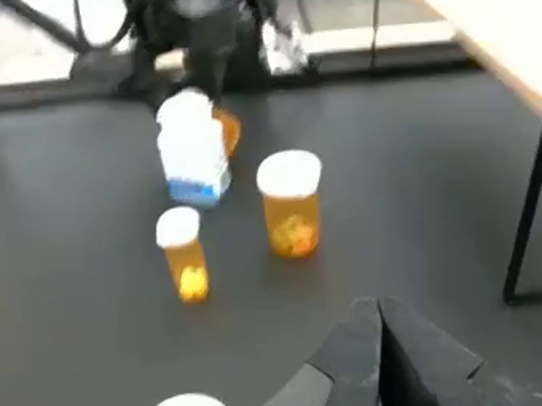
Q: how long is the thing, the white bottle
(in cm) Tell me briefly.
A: Around 9.9 cm long.
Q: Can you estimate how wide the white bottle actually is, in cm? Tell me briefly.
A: roughly 5.7 cm
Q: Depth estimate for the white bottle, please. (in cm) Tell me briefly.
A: Looks like 42.9 cm.
